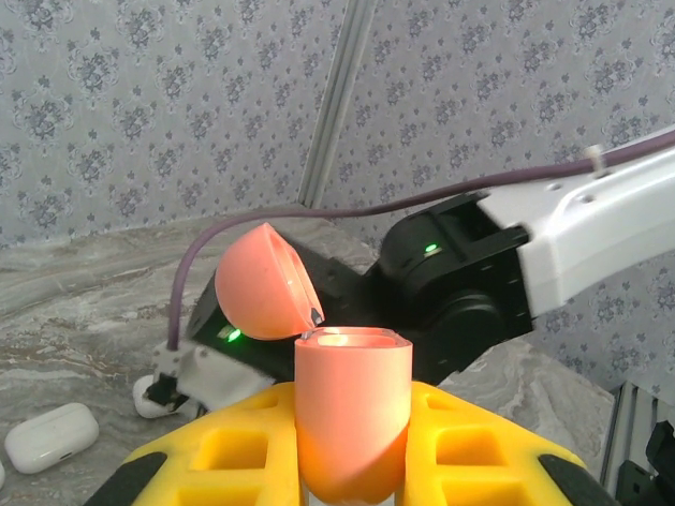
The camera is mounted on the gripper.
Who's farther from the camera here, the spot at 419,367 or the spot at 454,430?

the spot at 419,367

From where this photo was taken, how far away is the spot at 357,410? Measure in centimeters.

6.6 centimeters

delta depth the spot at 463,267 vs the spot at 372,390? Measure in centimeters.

13.2 centimeters

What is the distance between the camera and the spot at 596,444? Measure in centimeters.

53.2 centimeters

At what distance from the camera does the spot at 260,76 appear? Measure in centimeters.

75.9 centimeters

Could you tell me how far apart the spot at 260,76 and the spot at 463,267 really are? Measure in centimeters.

67.7 centimeters

